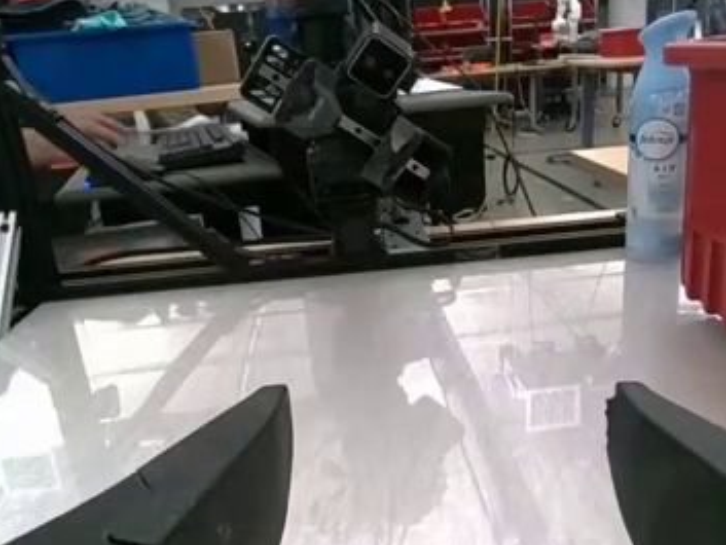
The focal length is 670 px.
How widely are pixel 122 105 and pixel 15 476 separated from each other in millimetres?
2282

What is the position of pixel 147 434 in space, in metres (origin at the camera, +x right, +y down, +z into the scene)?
(-0.155, 0.117, 0.478)

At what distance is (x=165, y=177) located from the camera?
1.200 metres

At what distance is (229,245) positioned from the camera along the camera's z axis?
2.656 ft

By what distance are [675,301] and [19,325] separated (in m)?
0.678

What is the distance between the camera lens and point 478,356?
0.553m

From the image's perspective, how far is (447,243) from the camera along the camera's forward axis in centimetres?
84.0

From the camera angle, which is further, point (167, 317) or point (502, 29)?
point (502, 29)

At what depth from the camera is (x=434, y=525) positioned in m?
0.359

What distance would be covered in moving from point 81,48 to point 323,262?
201.6cm

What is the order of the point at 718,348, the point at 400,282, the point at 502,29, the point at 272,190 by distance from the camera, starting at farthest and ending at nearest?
the point at 502,29
the point at 272,190
the point at 400,282
the point at 718,348

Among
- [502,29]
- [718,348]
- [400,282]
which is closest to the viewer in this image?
[718,348]

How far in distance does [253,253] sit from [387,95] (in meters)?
0.312

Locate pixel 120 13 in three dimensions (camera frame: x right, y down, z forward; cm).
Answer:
(-89.0, -95.0, 250.8)

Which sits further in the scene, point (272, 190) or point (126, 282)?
point (272, 190)

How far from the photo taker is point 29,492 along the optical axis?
0.422 metres

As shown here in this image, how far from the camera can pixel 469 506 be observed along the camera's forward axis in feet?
1.218

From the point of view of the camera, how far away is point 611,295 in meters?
0.658

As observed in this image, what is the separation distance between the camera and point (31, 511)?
0.402 metres

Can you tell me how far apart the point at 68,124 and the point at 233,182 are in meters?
0.485

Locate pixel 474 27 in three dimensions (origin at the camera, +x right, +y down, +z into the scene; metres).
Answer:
(0.790, -1.727, 4.765)

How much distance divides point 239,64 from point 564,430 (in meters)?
2.914

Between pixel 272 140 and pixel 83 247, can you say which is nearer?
pixel 83 247
